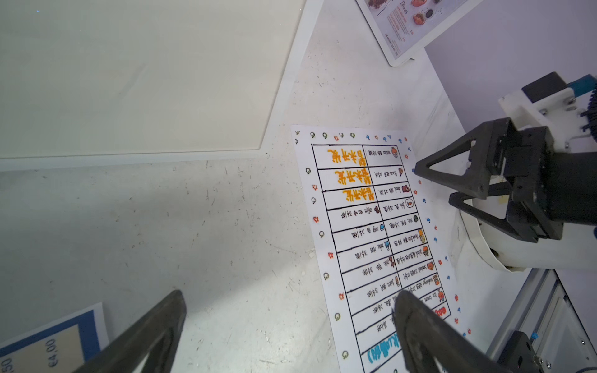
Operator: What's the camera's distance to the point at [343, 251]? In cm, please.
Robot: 22.2
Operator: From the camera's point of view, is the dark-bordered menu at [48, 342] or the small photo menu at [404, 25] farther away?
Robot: small photo menu
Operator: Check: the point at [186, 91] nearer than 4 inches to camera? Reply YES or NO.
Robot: NO.
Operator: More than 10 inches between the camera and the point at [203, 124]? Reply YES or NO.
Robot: NO.
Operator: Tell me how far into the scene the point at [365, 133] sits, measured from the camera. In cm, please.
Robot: 29.0
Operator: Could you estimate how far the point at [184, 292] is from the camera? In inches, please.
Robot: 6.1
